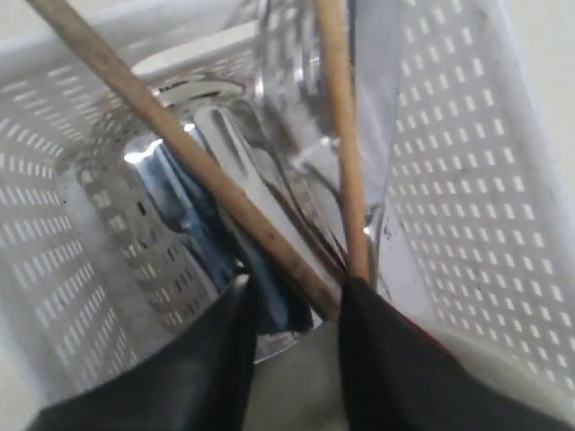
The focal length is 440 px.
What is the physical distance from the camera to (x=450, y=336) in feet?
0.688

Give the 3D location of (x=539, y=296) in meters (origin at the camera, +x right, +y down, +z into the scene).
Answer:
(0.086, 0.034, 0.151)

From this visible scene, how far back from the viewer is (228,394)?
0.247ft

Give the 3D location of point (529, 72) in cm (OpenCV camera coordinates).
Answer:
(13.6, -7.0, 25.0)

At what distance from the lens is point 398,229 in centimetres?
21.5

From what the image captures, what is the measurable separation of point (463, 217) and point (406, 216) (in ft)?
0.128

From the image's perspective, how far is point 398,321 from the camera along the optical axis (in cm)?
9.2

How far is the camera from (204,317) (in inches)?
3.57

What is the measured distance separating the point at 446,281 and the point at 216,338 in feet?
0.471

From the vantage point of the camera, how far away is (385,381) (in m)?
0.071

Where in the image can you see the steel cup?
[180,179]

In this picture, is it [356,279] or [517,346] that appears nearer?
[356,279]

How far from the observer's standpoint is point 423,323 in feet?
0.716

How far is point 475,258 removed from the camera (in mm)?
173

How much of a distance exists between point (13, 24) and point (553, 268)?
20.2 cm

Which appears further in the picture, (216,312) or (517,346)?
(517,346)

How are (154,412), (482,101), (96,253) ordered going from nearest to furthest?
1. (154,412)
2. (482,101)
3. (96,253)

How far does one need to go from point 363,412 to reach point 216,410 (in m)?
0.038
